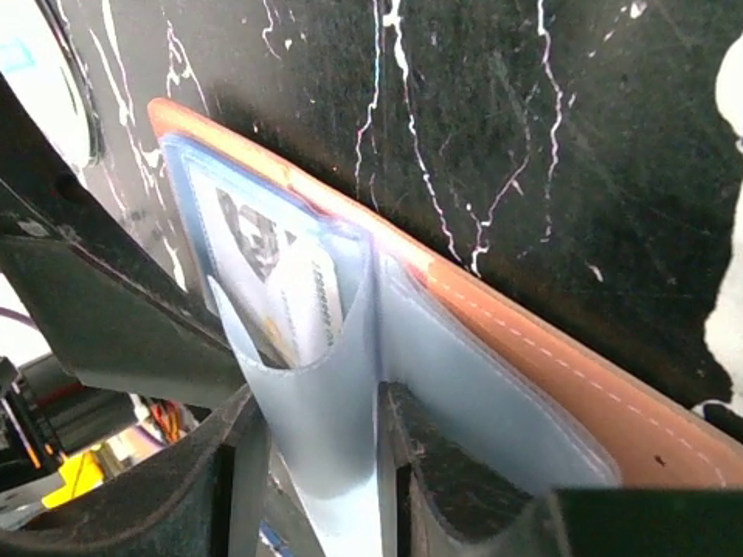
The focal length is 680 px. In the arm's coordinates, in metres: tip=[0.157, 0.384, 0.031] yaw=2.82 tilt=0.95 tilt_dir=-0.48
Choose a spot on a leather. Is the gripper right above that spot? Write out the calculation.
Leather: pixel (670, 449)
Spot straight below the gripper: (319, 395)
Error right in the image: about 0.065 m
Error up in the image: about 0.041 m, after correcting for the viewing angle (in raw pixels, the point is below the landing spot)
Image right, in the arm's axes = (cos(yaw), sin(yaw)) = (cos(2.82), sin(2.82)) = (-0.949, 0.316)
Image up, in the arm's axes = (-sin(yaw), cos(yaw)) = (-0.316, -0.949)
Move = error right * image right + error up * image up = 0.065 * (-0.949, 0.316) + 0.041 * (-0.316, -0.949) = (-0.075, -0.018) m
New position = tip + move = (0.157, 0.384) + (-0.075, -0.018) = (0.082, 0.366) m
Length of the move = sqrt((-0.075)^2 + (-0.018)^2) = 0.077 m
Lined up (within 0.02 m)? 0.077 >= 0.02, so no
